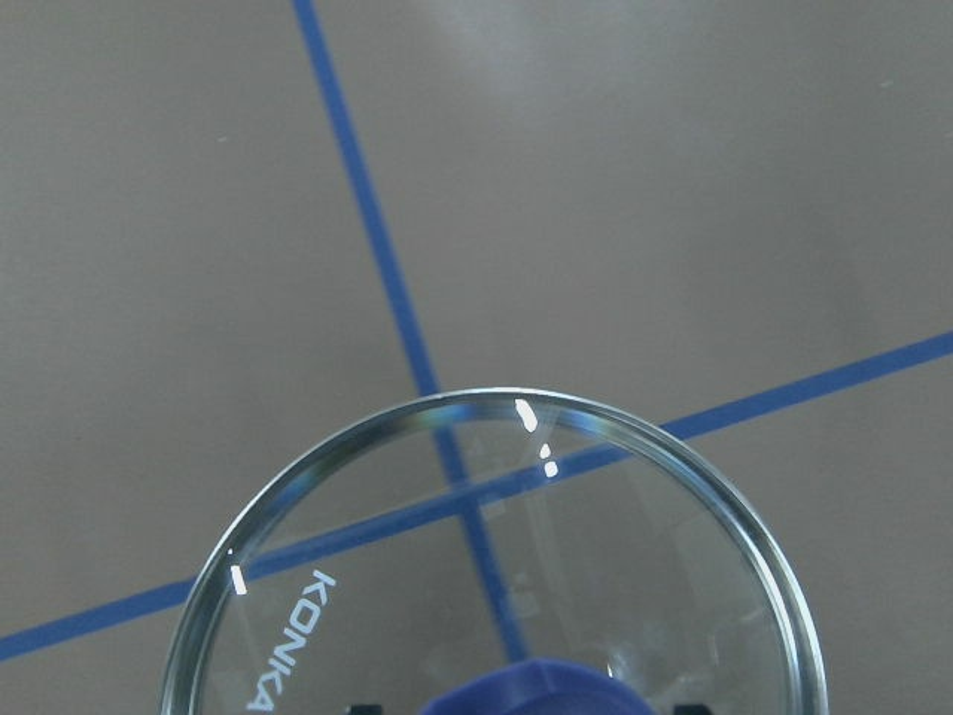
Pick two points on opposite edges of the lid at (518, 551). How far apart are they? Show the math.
Real size ≈ 16.8 cm
Endpoints: (213, 551), (779, 551)
Size in pixels = 779 - 213 = 566 px
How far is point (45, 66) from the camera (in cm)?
35.7
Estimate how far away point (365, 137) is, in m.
0.349
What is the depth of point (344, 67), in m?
0.355
